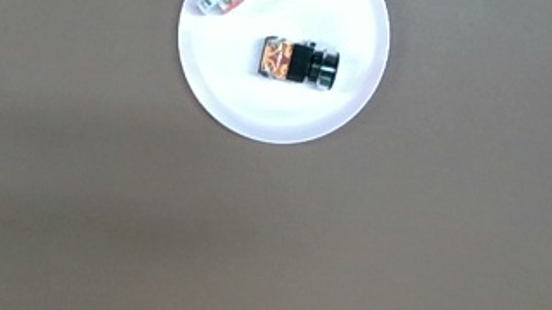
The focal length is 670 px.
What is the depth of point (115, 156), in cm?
62.0
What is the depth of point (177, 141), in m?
0.617
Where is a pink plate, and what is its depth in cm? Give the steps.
Location: (220, 90)
Edges: (177, 36), (390, 36)
Span in pixels = 390 - 177 = 213 px
Real span ≈ 18.6 cm
Distance = focal length * real span / span in pixels = 670 * 18.6 / 213 = 58.5 cm
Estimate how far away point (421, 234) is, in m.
0.631
